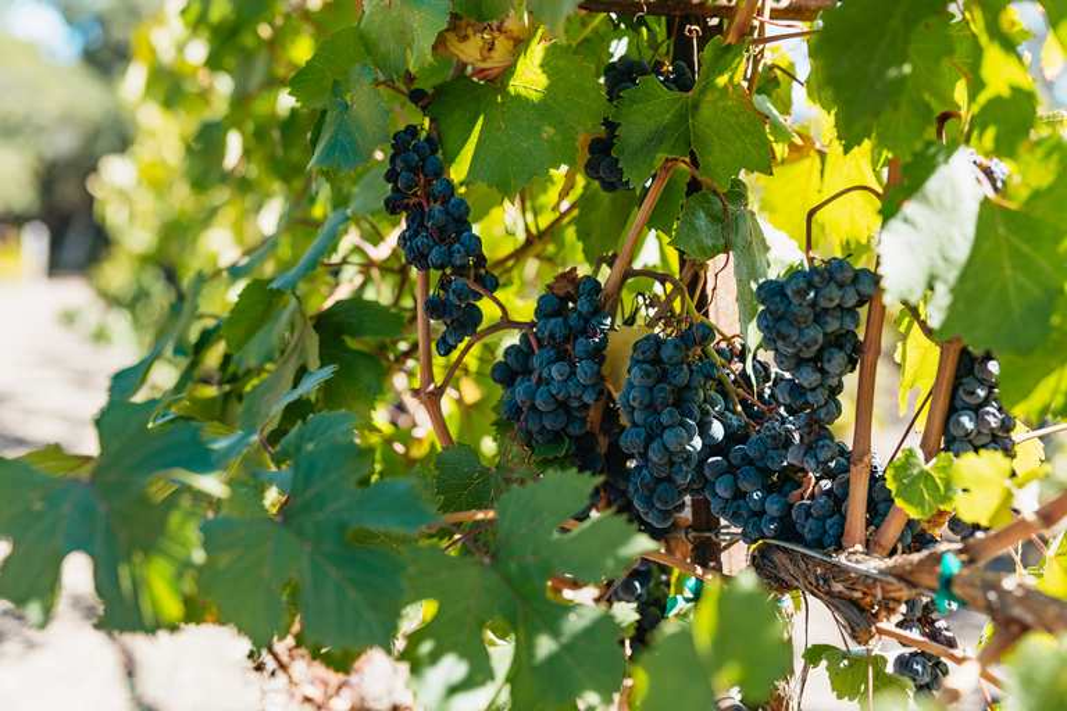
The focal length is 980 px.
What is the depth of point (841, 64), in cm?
52.2
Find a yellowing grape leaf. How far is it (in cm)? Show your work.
Location: (520, 117)
Edges: (445, 159), (595, 78)
Span in the image = sqrt((595 - 445)**2 + (159 - 78)**2) = 170 px
True span ~ 11.9 cm
Distance = focal length * true span / span in the image = 980 * 11.9 / 170 = 68.6 cm
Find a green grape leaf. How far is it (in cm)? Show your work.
Location: (317, 546)
Edges: (253, 640), (373, 454)
Span in the image = sqrt((373 - 253)**2 + (640 - 454)**2) = 221 px
True span ~ 11.5 cm
Distance = focal length * true span / span in the image = 980 * 11.5 / 221 = 51.0 cm
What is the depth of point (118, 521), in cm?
49.7
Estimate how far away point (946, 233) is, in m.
0.521
